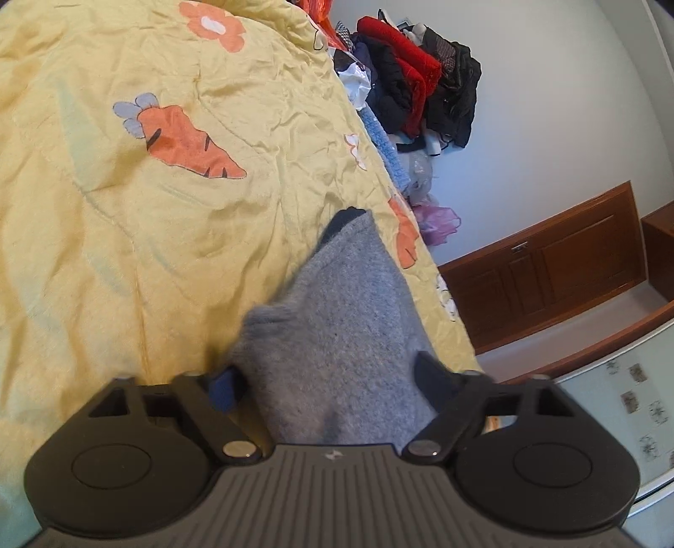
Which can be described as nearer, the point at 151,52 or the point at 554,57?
the point at 151,52

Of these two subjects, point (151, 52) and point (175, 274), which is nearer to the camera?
point (175, 274)

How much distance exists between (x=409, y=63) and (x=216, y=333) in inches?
63.07

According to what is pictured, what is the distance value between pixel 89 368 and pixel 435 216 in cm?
203.2

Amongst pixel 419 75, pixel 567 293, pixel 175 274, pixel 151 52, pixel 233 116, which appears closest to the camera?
pixel 175 274

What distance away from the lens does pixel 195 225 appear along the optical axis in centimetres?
15.0

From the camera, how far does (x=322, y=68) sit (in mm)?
467

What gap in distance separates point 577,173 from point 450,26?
1423mm

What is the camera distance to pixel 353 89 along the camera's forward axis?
611 mm

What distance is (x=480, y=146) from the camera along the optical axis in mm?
1915

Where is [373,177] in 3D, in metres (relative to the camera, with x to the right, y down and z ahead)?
(0.063, -0.158, 0.464)

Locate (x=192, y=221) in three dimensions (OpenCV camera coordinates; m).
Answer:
(-0.072, -0.030, 0.149)

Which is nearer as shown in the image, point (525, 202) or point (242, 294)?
point (242, 294)

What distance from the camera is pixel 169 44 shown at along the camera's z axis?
17.1 cm

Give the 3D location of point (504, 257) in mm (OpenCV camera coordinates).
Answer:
(1315, -177, 2140)

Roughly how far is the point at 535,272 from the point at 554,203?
0.566 metres

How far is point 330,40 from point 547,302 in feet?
8.180

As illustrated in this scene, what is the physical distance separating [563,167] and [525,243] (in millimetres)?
675

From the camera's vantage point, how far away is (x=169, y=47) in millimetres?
170

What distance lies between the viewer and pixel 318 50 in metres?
0.448

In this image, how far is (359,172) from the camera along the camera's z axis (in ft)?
1.317

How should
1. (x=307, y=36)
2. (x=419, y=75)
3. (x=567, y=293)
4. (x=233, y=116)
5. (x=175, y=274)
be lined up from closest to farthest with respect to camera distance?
(x=175, y=274), (x=233, y=116), (x=307, y=36), (x=419, y=75), (x=567, y=293)

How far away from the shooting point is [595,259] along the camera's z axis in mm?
1886
